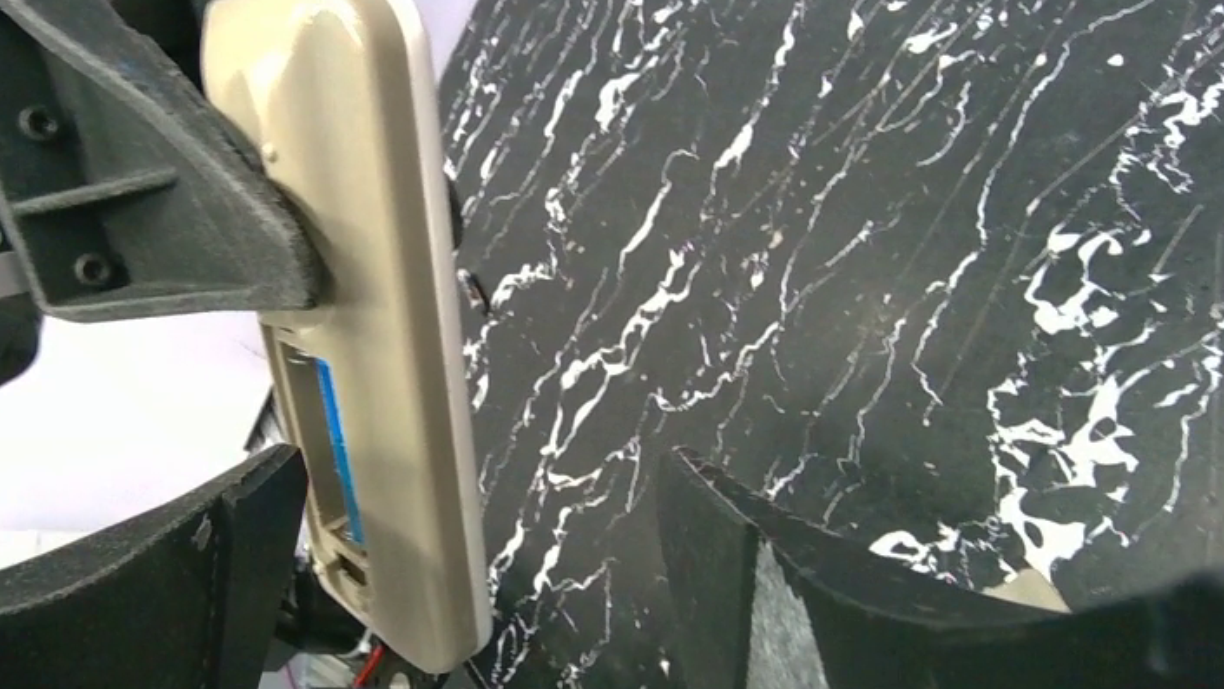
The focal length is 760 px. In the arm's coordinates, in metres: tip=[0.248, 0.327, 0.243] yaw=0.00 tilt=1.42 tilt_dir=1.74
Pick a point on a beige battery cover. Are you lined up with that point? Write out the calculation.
Beige battery cover: at (316, 59)
Spot straight below the gripper: (475, 461)
Offset right in the image ≈ 0.037 m, ignoring height (the point only appears left of the landing spot because of the viewpoint)
Offset up in the image ≈ 0.036 m
Image right, in the arm's axes = (cos(yaw), sin(yaw)) = (cos(0.00), sin(0.00)) = (1.000, 0.000)
Image up, in the arm's axes = (-sin(yaw), cos(yaw)) = (0.000, 1.000)
Move = offset right × image right + offset up × image up = 0.037 × (1.000, 0.000) + 0.036 × (0.000, 1.000) = (0.037, 0.036) m
Goal = tip + move = (0.248, 0.327) + (0.037, 0.036) = (0.285, 0.363) m
Length of the move = √(0.037² + 0.036²) = 0.052 m
Lined up (within 0.02 m)? 0.052 ≥ 0.02, so no
